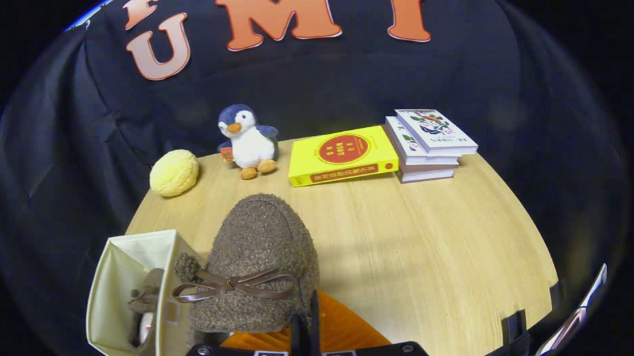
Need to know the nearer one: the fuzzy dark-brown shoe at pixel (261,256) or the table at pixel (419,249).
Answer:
The fuzzy dark-brown shoe
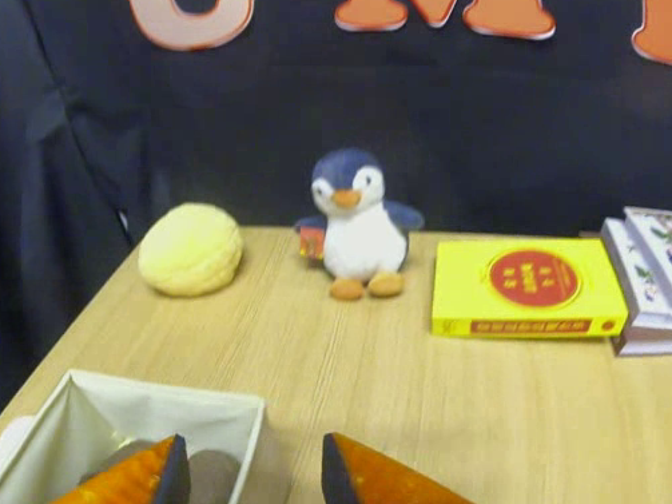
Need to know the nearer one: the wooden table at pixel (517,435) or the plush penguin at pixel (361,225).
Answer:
The wooden table
